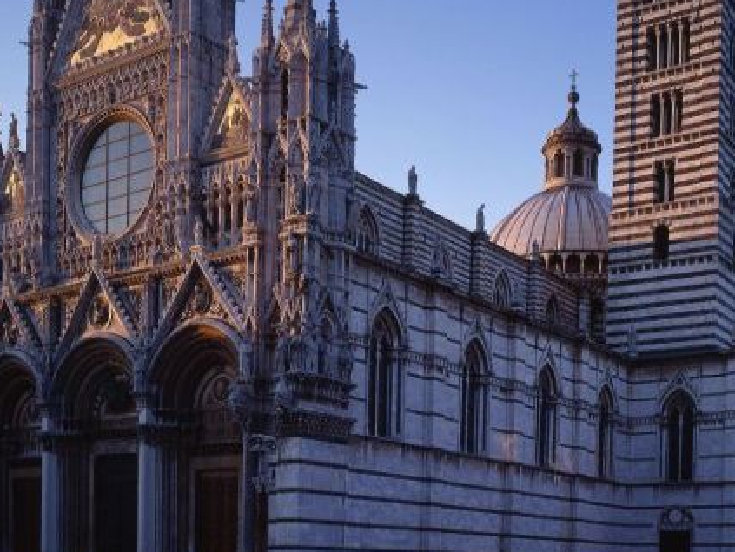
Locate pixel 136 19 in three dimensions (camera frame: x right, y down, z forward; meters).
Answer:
(-6.86, -7.63, 41.61)

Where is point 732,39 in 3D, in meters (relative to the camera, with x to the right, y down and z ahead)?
(13.77, -8.94, 51.03)

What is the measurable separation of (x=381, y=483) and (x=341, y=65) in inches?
437

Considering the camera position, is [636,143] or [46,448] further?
[636,143]

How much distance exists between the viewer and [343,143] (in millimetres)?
36219

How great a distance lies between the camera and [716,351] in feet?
155

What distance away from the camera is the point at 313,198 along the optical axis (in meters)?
34.7

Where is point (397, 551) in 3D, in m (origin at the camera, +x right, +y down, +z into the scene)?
(0.82, 7.33, 37.69)

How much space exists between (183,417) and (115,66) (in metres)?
11.1

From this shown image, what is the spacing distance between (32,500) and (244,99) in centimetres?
1407

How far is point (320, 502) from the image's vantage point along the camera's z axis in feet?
113

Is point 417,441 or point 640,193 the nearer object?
point 417,441

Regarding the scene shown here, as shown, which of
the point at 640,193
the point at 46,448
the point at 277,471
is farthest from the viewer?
the point at 640,193

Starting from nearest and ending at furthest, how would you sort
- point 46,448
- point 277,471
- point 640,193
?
point 277,471
point 46,448
point 640,193

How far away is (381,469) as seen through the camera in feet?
122

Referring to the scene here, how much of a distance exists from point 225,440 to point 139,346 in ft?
11.2

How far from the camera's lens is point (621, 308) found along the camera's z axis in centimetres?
5047

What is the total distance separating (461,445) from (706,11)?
19.6 metres

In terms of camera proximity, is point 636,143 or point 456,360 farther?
point 636,143

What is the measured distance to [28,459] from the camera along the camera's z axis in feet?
140

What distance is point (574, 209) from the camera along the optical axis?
65558 millimetres

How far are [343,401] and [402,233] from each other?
12339 millimetres

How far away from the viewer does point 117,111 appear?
137ft
